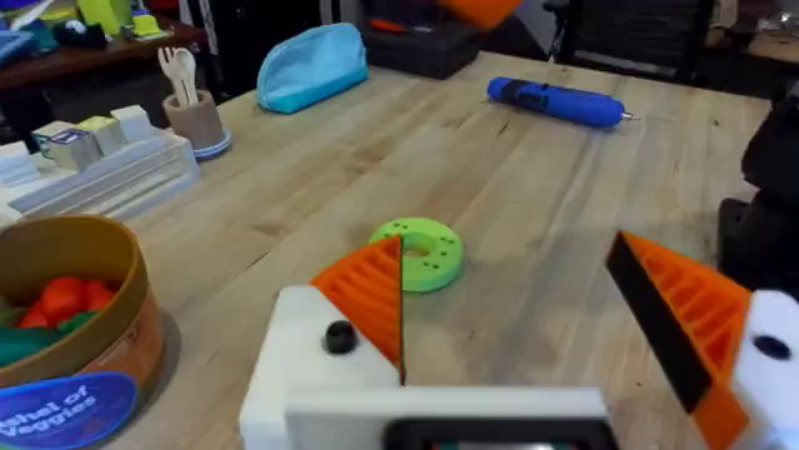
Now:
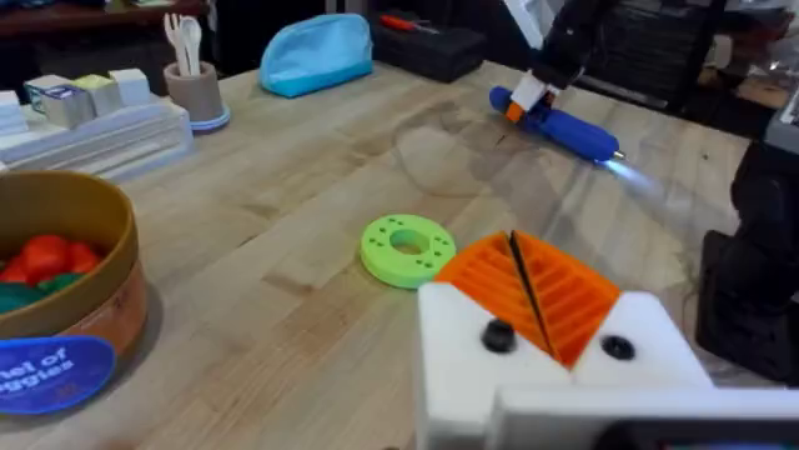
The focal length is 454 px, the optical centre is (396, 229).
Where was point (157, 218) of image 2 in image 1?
[169, 247]
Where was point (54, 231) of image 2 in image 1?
[69, 273]
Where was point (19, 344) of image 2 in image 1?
[40, 386]
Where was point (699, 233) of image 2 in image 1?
[714, 202]
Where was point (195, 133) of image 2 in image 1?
[199, 160]
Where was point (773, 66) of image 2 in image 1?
[784, 18]
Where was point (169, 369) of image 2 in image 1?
[190, 394]
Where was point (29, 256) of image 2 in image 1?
[47, 300]
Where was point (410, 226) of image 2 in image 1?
[415, 229]
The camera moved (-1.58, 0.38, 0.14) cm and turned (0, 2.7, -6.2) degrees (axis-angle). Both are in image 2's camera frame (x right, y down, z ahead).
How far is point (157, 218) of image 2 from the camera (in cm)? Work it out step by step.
In image 1: (169, 247)
Lens distortion: small
With the camera's turn undone = (169, 247) rotated by (0, -2.7, 6.2) degrees = (141, 221)
Disparity in x = 141 - 157 = -16 px
Pixels from centre = 141 - 396 = -255 px
Depth = (focal length · move right - pixels from centre · move ahead) / disparity = (454 · (-1.58) - (-255) · 0.14) / (-16) = (-717.32 - (-35.7)) / (-16) = -681.62 / (-16) = 42.6 cm
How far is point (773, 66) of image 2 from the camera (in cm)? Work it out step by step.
In image 1: (784, 18)
Lens distortion: small
With the camera's turn undone = (784, 18) rotated by (0, -2.7, 6.2) degrees = (768, 67)
Disparity in x = 768 - 773 = -5 px, too small to triangulate
Depth ≈ 152.3 cm
